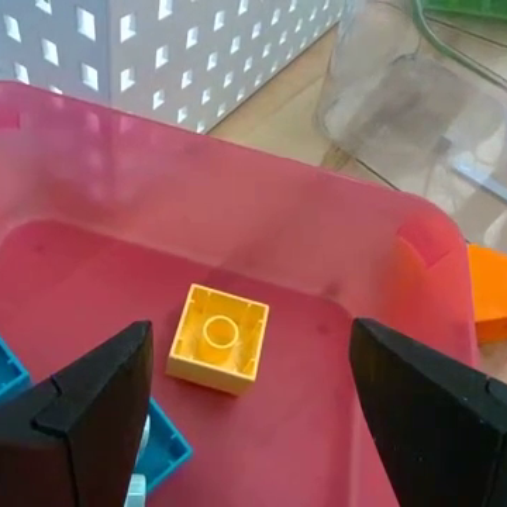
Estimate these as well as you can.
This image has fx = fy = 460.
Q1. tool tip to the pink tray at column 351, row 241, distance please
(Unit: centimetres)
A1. 9.5 cm

